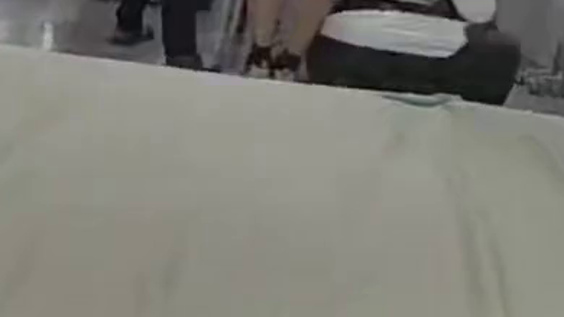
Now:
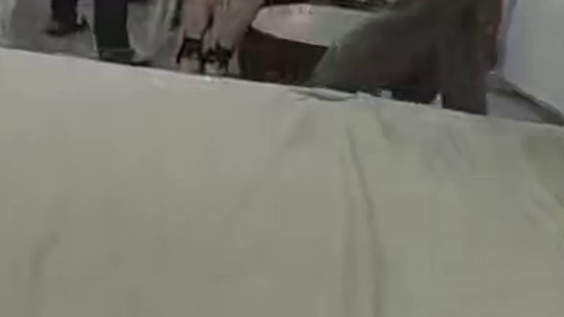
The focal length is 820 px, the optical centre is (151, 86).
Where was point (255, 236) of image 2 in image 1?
[373, 243]
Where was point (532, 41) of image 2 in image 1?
out of view
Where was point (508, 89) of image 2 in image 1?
out of view
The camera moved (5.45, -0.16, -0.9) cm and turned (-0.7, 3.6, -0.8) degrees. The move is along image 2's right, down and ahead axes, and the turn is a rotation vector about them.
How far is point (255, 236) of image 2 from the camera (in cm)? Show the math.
In image 1: (373, 243)
Lens distortion: too large to triangulate
Depth by eye ≈ 69.8 cm
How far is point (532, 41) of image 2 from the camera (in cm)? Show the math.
In image 1: out of view, so can't triangulate
Depth by eye ≈ 319.3 cm
